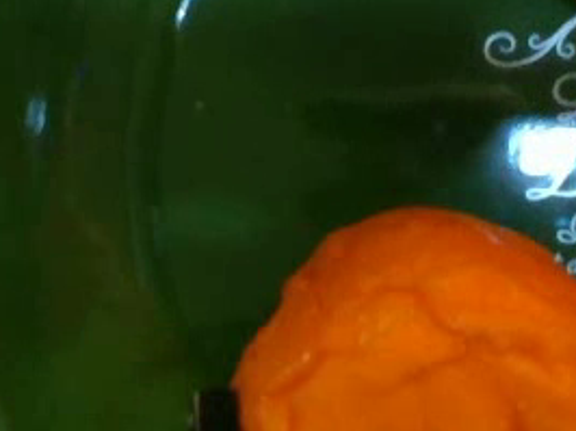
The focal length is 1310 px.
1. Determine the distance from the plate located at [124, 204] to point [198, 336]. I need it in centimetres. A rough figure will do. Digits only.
3
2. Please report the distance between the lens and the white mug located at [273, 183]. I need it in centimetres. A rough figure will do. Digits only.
No white mug visible
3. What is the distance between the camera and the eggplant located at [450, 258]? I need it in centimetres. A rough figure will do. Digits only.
Not in this picture
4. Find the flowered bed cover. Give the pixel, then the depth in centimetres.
Flowered bed cover not visible
